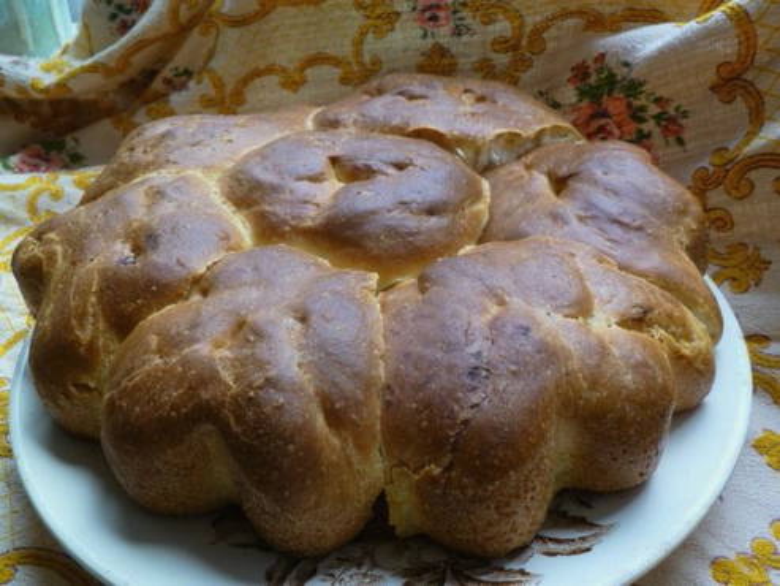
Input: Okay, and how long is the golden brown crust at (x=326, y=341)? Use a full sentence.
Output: In the real world, the longest dimension of the golden brown crust at (x=326, y=341) is about 0.250m.
